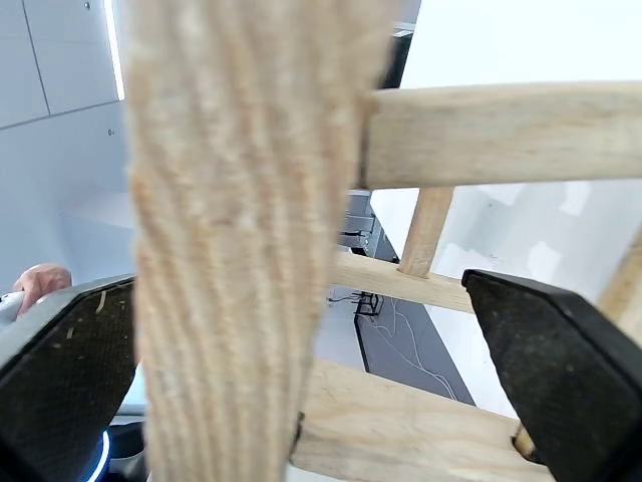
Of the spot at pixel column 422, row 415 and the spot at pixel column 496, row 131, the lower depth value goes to the spot at pixel column 496, row 131.
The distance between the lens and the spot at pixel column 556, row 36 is 26.2 cm.
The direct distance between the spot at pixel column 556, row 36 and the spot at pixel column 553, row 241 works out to 17.9 cm.
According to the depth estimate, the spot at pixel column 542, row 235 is 26.9 cm from the camera.
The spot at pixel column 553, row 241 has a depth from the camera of 25.8 cm.
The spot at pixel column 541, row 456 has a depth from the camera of 6.4 cm.
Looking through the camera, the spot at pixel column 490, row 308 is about 8.4 cm away.
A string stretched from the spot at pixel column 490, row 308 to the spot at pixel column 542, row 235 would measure 24.0 cm.
